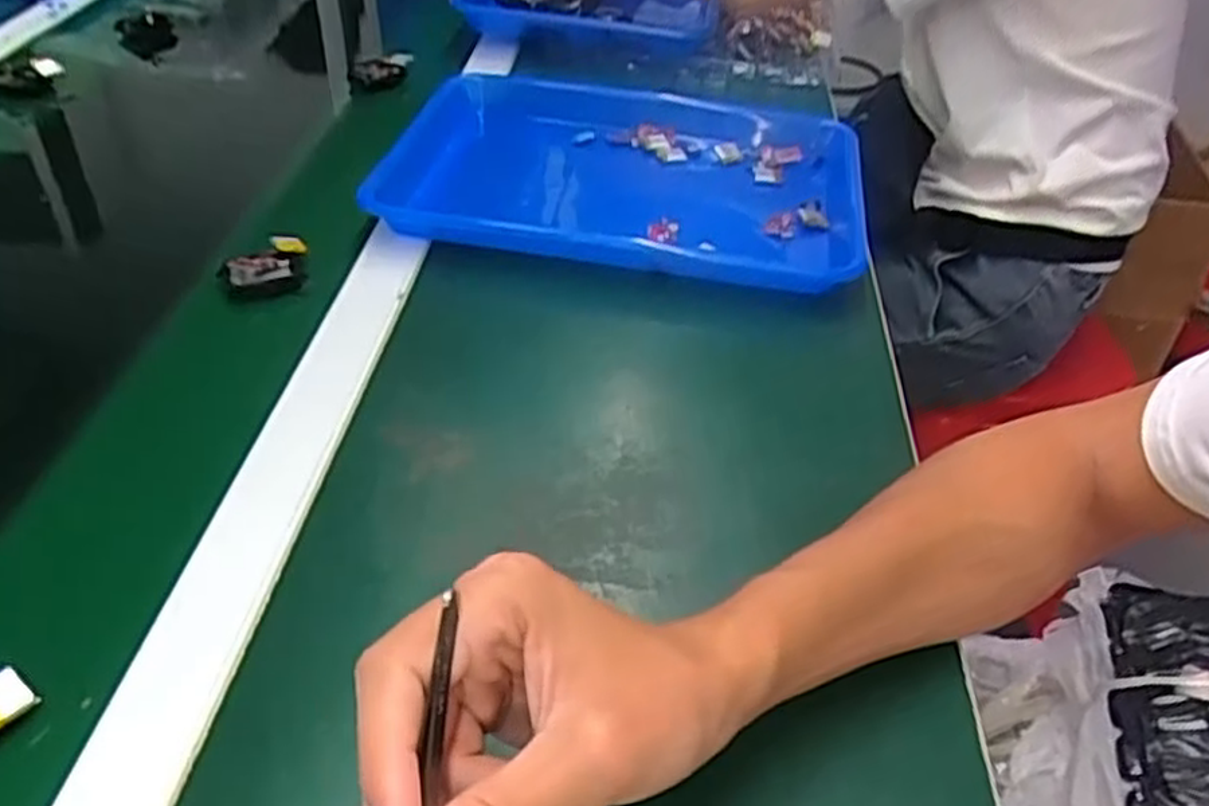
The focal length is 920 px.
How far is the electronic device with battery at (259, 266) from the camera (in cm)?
57.4
